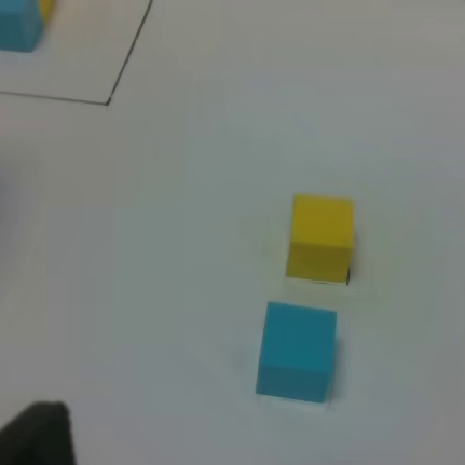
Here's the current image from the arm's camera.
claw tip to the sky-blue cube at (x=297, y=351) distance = 245 millimetres
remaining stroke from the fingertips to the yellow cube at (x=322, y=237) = 285 millimetres
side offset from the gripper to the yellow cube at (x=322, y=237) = right 48 millimetres
